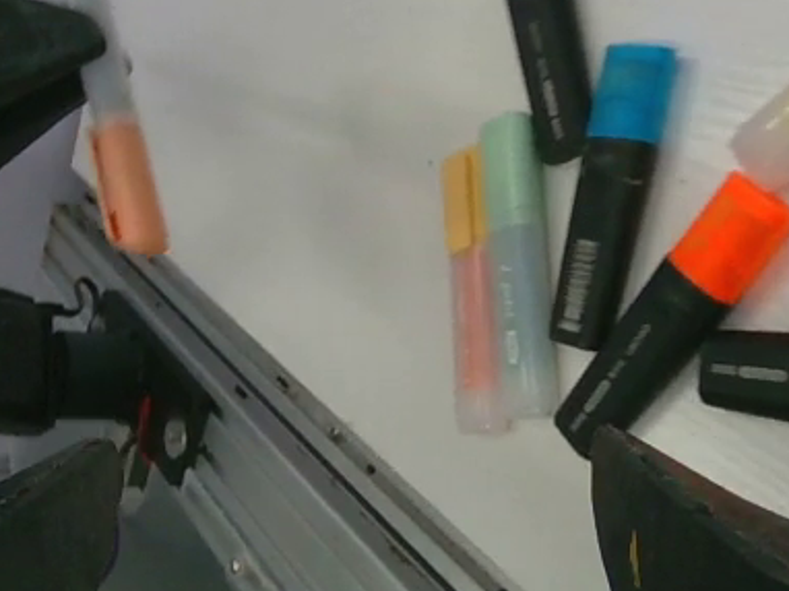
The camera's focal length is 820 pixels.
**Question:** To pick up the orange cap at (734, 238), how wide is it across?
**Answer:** About 32 mm

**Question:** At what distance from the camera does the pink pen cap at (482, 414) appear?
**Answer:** About 327 mm

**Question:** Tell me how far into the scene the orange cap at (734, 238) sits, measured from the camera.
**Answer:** About 239 mm

